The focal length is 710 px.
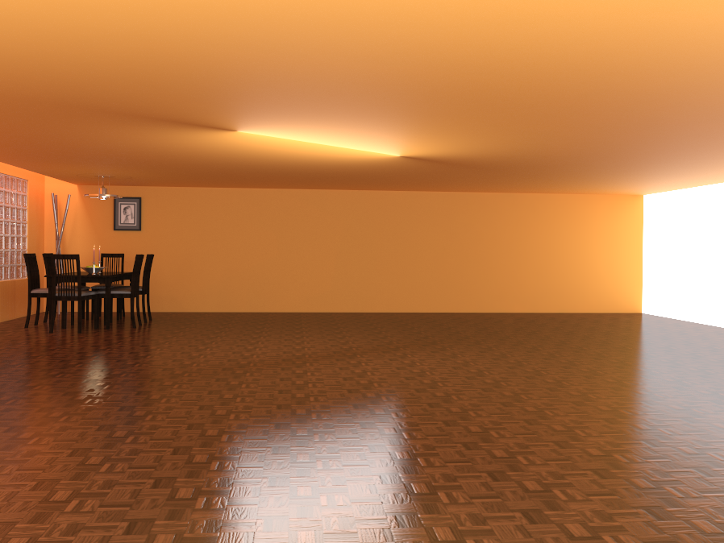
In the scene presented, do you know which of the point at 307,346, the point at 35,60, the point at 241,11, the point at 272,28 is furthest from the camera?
the point at 307,346

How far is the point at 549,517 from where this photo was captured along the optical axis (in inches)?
92.2

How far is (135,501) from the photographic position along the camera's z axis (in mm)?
2449

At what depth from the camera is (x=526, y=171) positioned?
24.5 ft

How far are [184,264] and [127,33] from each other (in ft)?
23.6

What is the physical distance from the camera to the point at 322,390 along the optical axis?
4.42 meters

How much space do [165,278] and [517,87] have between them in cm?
711

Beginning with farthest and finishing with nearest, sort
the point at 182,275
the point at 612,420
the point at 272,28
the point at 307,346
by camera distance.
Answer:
the point at 182,275 > the point at 307,346 > the point at 612,420 > the point at 272,28

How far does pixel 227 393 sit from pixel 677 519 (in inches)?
105

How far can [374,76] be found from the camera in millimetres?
3478

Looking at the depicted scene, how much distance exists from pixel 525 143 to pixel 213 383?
2.96m

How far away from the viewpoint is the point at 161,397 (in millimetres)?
4155

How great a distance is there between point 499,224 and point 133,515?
8443 millimetres

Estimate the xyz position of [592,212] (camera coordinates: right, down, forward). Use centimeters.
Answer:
(333, -86, 1032)

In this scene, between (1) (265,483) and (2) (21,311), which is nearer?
(1) (265,483)

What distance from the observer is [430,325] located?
841 cm

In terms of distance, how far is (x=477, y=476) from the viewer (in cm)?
276

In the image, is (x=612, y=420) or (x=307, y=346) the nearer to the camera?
(x=612, y=420)

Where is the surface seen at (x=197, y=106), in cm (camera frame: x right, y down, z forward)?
(-99, -99, 425)

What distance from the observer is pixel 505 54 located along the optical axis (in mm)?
3057

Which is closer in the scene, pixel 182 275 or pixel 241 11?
pixel 241 11

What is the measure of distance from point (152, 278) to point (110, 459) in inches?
280

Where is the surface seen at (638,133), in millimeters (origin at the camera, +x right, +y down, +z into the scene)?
(1959, -979, 5041)
